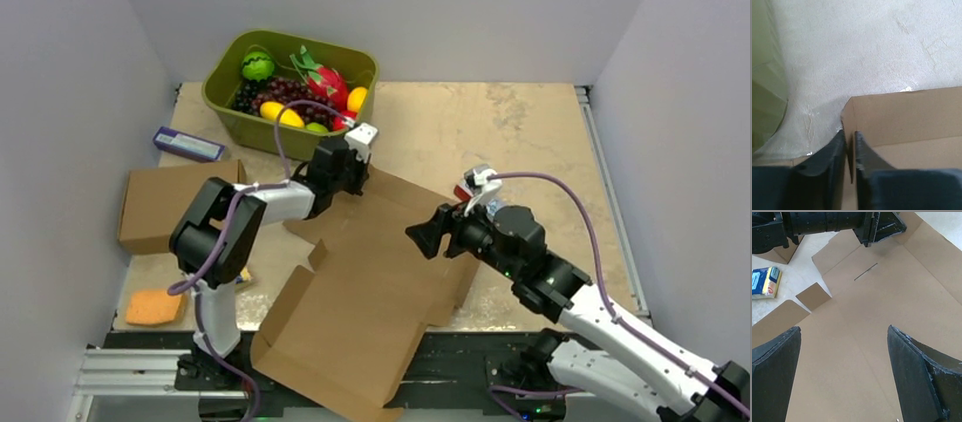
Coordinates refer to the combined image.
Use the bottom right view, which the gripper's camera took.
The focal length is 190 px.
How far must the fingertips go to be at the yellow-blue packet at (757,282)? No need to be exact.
43 centimeters
